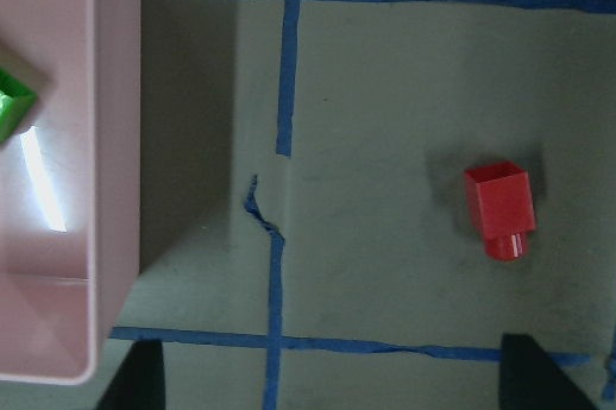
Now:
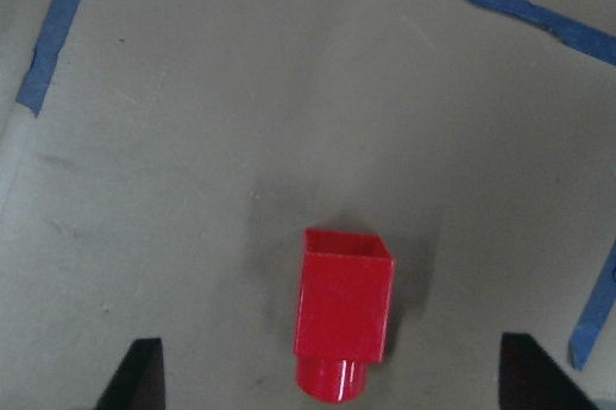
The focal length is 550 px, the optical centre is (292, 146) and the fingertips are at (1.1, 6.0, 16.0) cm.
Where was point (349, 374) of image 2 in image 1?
[517, 241]
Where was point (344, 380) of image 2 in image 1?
[516, 245]
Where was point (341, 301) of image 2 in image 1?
[503, 203]
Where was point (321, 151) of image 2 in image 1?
[459, 123]
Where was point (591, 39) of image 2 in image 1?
[604, 4]
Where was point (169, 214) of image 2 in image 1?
[381, 188]
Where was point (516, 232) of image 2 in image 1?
[590, 131]
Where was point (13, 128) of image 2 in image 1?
[279, 169]
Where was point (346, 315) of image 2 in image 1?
[508, 210]
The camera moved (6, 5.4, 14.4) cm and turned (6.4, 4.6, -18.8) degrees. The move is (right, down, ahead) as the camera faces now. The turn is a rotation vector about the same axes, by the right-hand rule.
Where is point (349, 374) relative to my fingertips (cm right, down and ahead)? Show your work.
Match in image 1: (517, 241)
Lens distortion: small
Without the rotation = (517, 241) rotated by (-6.4, -4.6, 18.8) degrees = (422, 363)
Disparity in x = 422 - 349 = 73 px
Pixels from centre = 422 - 292 = 130 px
Depth = (focal length * move right - pixels from centre * move ahead) / disparity = (550 * 6 - 130 * 14.4) / 73 = (3300 - 1872) / 73 = 1428 / 73 = 19.6 cm
Right of the camera = (x - centre x) * depth / focal length = (349 - 292) * 19.6 / 550 = 2.0 cm
Down from the camera = (y - centre y) * depth / focal length = (374 - 146) * 19.6 / 550 = 8.1 cm
Offset = (right, down, depth) - fingertips = (2.0, 8.1, 19.6) - (1.1, 6.0, 16.0) = (0.9, 2.1, 3.6) cm
Between the fingers? no
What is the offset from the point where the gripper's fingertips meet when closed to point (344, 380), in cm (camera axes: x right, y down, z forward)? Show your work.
Match in image 1: (516, 245)
Lens distortion: small
Without the rotation = (516, 245) rotated by (-6.4, -4.6, 18.8) degrees = (420, 367)
Disparity in x = 420 - 344 = 76 px
Pixels from centre = 420 - 292 = 128 px
Depth = (focal length * move right - pixels from centre * move ahead) / disparity = (550 * 6 - 128 * 14.4) / 76 = (3300 - 1843.2) / 76 = 1456.8 / 76 = 19.2 cm
Right of the camera = (x - centre x) * depth / focal length = (344 - 292) * 19.2 / 550 = 1.8 cm
Down from the camera = (y - centre y) * depth / focal length = (380 - 146) * 19.2 / 550 = 8.2 cm
Offset = (right, down, depth) - fingertips = (1.8, 8.2, 19.2) - (1.1, 6.0, 16.0) = (0.7, 2.2, 3.2) cm
Between the fingers? no
